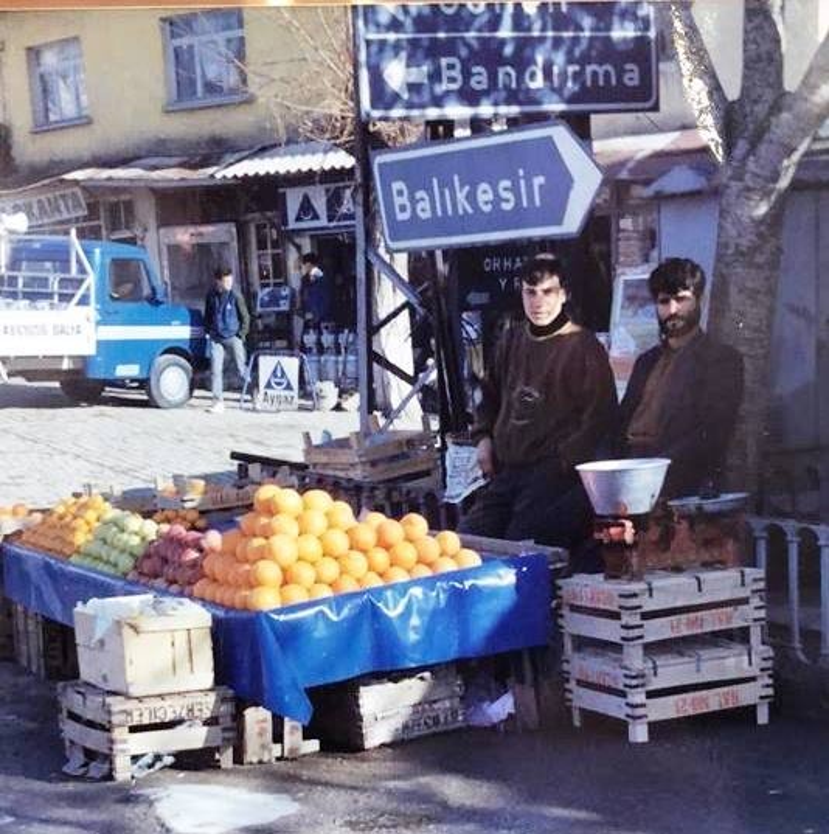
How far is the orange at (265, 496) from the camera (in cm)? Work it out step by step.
Opposite edges: (270, 483), (258, 513)
Actual size ≈ 10.9 cm
Size in pixels = √((270 − 258)² + (513 − 483)²) = 32 px
Focal length ≈ 1540 px
Depth = focal length × actual size / size in pixels = 1540 × 10.9 / 32 = 524.6 cm
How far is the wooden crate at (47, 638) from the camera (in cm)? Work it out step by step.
Opposite edges: (13, 604), (75, 677)
Actual size ≈ 39.3 cm
Size in pixels = √((75 − 13)² + (677 − 604)²) = 96 px
Depth = focal length × actual size / size in pixels = 1540 × 39.3 / 96 = 630.4 cm
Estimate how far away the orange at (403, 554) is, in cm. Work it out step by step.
Opposite edges: (406, 541), (406, 570)
Actual size ≈ 9.9 cm
Size in pixels = 570 − 541 = 29 px
Depth = focal length × actual size / size in pixels = 1540 × 9.9 / 29 = 525.7 cm
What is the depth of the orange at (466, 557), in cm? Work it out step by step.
Opposite edges: (454, 558), (481, 558)
Actual size ≈ 9.1 cm
Size in pixels = 481 − 454 = 27 px
Depth = focal length × actual size / size in pixels = 1540 × 9.1 / 27 = 519.0 cm
